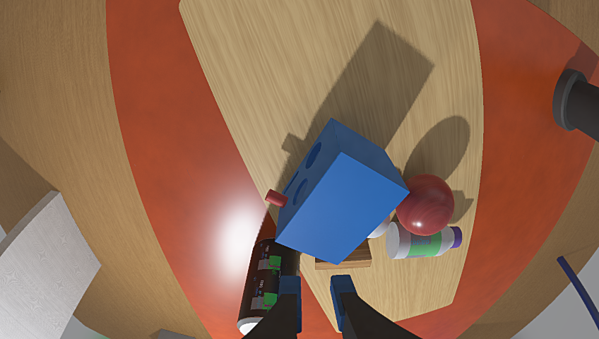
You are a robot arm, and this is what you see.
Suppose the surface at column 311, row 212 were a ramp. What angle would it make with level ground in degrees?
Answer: 0°.
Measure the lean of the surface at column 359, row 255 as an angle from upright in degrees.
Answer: 0°.
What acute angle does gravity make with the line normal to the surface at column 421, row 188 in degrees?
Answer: 76°.
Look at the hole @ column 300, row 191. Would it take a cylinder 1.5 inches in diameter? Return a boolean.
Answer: False
